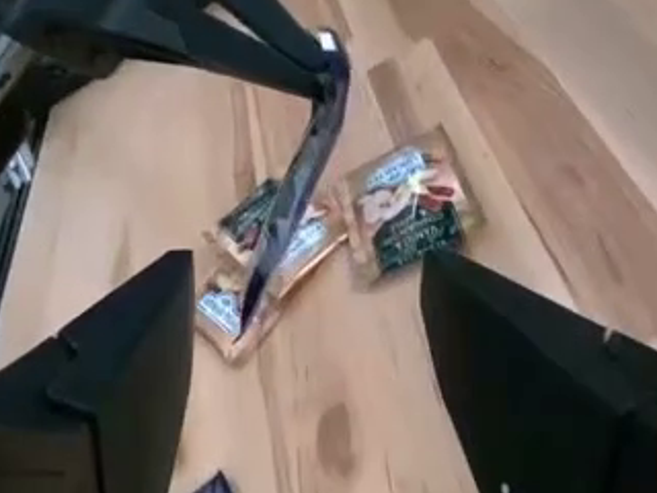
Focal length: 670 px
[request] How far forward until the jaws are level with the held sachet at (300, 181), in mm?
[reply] 67
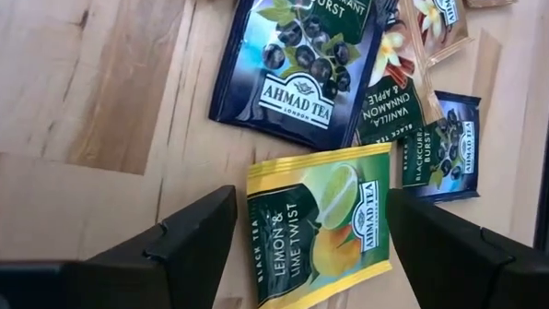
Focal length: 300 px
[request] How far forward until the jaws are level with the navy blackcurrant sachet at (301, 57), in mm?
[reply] 24
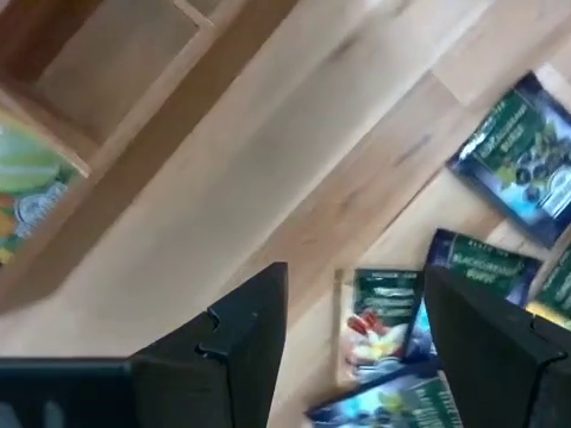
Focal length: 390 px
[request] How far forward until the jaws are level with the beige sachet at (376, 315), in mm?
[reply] 85
